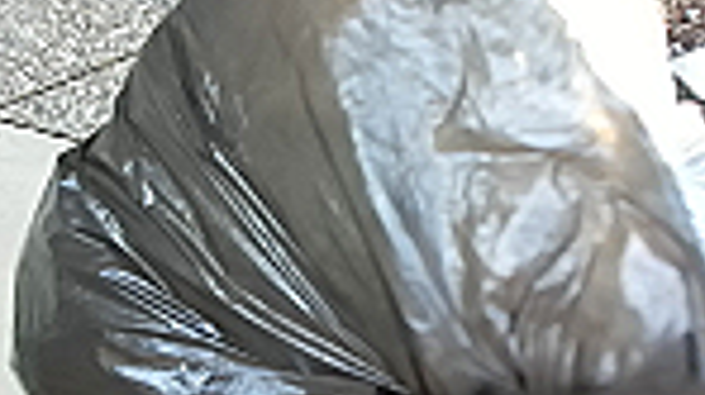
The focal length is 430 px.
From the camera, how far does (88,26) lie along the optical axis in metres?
0.713

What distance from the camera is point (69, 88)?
2.332ft

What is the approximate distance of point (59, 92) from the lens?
0.709 metres

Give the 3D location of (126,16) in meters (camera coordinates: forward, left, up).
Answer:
(0.703, 0.373, 0.299)

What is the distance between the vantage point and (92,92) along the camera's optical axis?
2.221ft

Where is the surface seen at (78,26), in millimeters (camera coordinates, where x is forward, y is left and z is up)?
(718, 462, 290)

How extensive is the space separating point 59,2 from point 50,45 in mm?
79

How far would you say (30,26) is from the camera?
2.312ft

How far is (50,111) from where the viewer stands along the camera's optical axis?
0.696 m

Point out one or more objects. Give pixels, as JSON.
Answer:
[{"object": "glossy black plastic trash bag", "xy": [250, 207]}]

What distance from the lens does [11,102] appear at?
2.225 ft

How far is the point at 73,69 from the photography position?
2.304 ft
